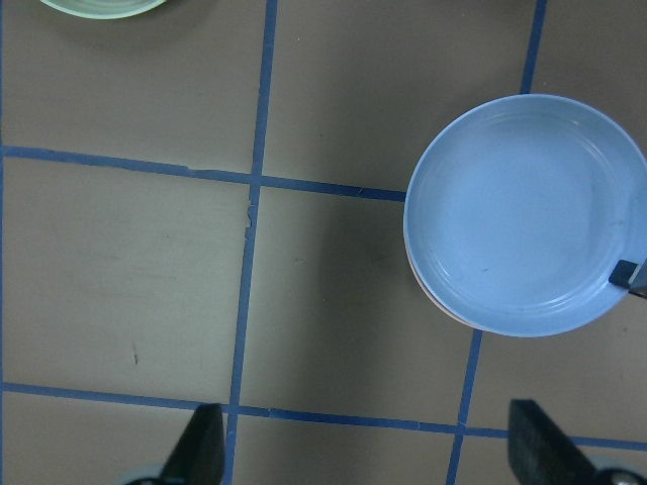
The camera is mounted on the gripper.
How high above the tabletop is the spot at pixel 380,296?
~0.0cm.
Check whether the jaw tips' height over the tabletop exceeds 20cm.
Yes.
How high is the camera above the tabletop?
~45.6cm.
